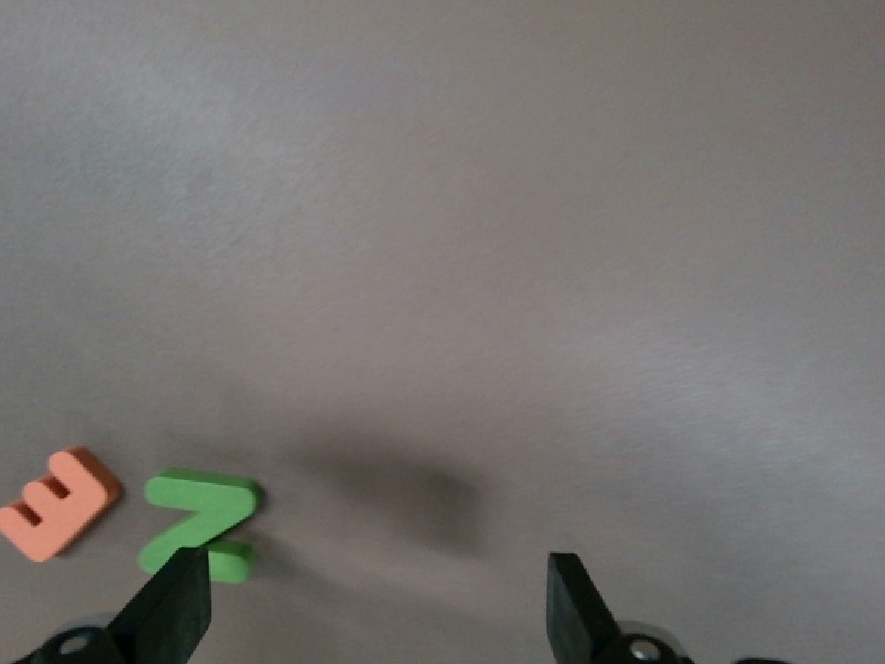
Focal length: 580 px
**Question:** Which gripper-frame move puts the fingers right at the orange letter at [60, 504] in meters?
**Answer:** 0.09 left; 0.02 up; 0.00 forward

